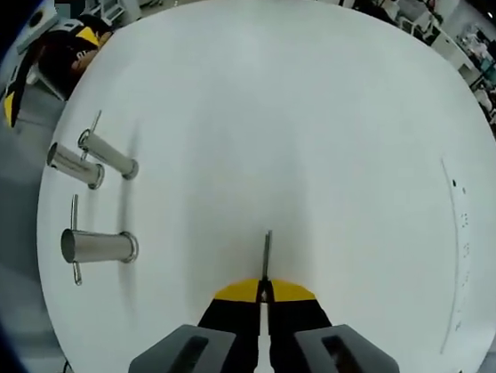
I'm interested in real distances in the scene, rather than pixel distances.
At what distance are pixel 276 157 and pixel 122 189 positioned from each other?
0.442ft

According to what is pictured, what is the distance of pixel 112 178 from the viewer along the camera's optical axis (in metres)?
0.144

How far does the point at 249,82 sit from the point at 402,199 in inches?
7.25

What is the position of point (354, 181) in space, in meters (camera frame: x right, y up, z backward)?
(0.087, 0.005, -0.137)

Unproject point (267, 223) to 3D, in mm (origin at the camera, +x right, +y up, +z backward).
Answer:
(13, -25, -130)

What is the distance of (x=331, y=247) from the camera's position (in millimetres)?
123

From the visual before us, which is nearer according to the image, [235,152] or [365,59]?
[235,152]

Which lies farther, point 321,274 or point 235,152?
point 235,152

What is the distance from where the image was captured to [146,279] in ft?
0.389

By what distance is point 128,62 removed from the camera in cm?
20.1

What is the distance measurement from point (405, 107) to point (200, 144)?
0.820ft

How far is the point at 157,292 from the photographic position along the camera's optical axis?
116mm

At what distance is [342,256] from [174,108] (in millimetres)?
194

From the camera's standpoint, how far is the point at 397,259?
0.116m

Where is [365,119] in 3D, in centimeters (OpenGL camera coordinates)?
(11.6, 6.9, -15.5)

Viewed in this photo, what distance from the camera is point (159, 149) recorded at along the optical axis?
14.9 cm

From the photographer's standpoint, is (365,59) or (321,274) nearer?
(321,274)

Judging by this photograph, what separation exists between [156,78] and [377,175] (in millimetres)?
255

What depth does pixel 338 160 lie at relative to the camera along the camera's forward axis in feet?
0.467

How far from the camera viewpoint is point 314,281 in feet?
0.383

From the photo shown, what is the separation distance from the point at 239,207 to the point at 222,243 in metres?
0.028
